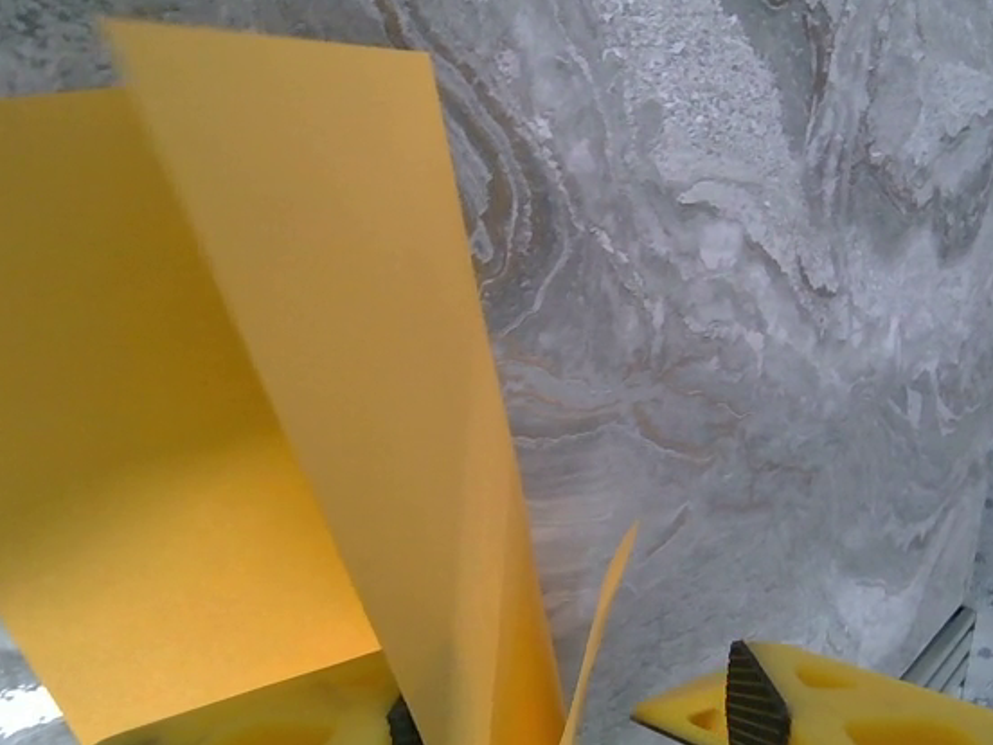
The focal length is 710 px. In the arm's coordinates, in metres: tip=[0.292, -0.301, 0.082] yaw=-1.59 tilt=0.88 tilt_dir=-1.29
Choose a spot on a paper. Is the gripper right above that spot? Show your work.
Paper: pixel (173, 580)
Spot straight below the gripper: (333, 550)
Gap right in the picture ≈ -0.028 m
Gap up in the picture ≈ 0.002 m
Picture right, in the arm's axes = (cos(yaw), sin(yaw)) = (cos(-1.59), sin(-1.59)) = (-0.019, -1.000)
Picture up, in the arm's axes = (-sin(yaw), cos(yaw)) = (1.000, -0.019)
Move = gap right × picture right + gap up × picture up = -0.028 × (-0.019, -1.000) + 0.002 × (1.000, -0.019) = (0.003, 0.028) m
Goal = tip + move = (0.292, -0.301) + (0.003, 0.028) = (0.295, -0.273) m
Length of the move = √(0.003² + 0.028²) = 0.028 m
Lined up (within 0.02 m)? 0.028 ≥ 0.02, so no
